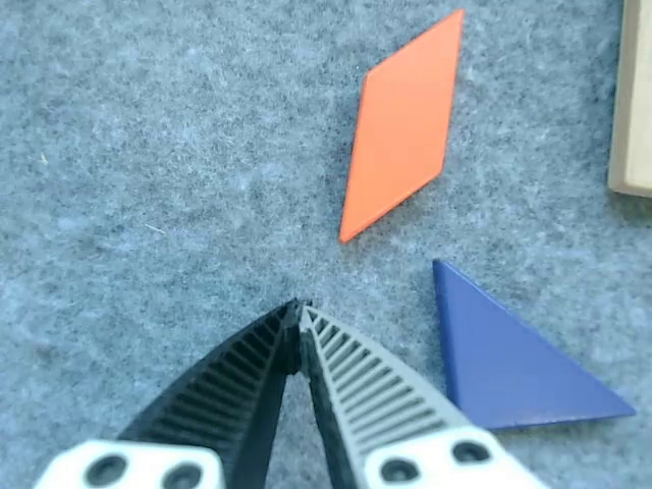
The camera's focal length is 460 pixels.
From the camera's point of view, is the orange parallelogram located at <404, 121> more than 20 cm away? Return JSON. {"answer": false}
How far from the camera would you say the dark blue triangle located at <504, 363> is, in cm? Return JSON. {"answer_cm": 12.0}
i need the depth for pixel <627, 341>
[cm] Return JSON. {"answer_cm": 12.8}
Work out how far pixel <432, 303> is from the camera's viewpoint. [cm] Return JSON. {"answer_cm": 13.1}
